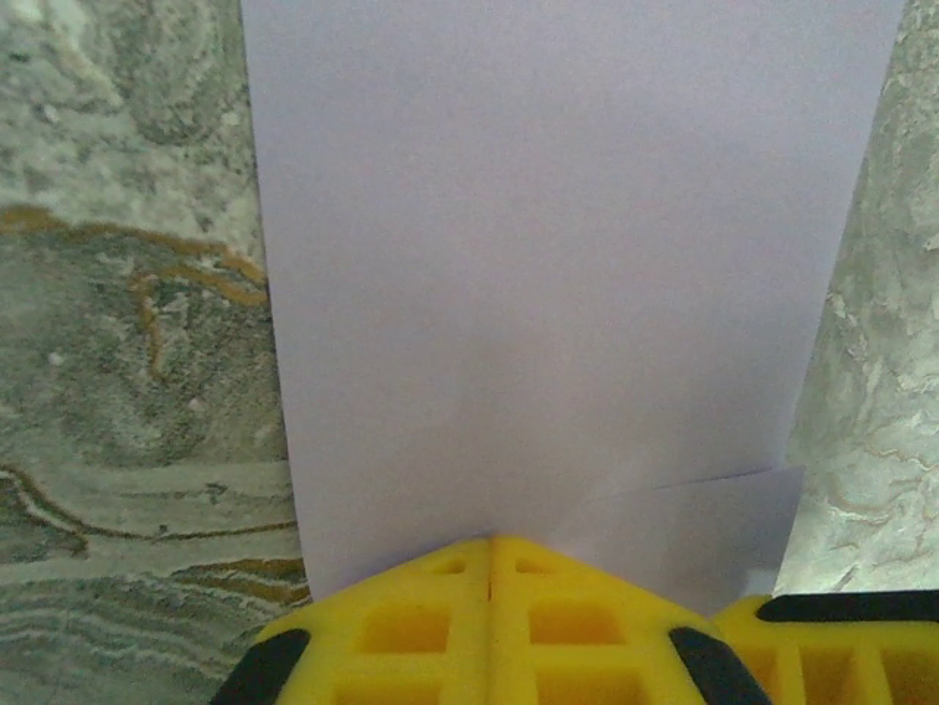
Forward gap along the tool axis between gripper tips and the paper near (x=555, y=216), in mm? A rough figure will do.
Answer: 12 millimeters
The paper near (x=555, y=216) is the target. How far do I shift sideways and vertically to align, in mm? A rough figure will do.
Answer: 9 millimeters right / 54 millimeters up
